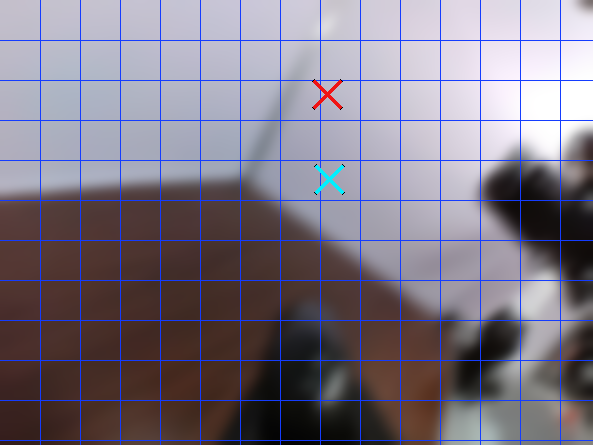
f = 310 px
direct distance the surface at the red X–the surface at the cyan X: 24.1 centimetres
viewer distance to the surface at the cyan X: 84.0 centimetres
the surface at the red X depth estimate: 80.5 centimetres
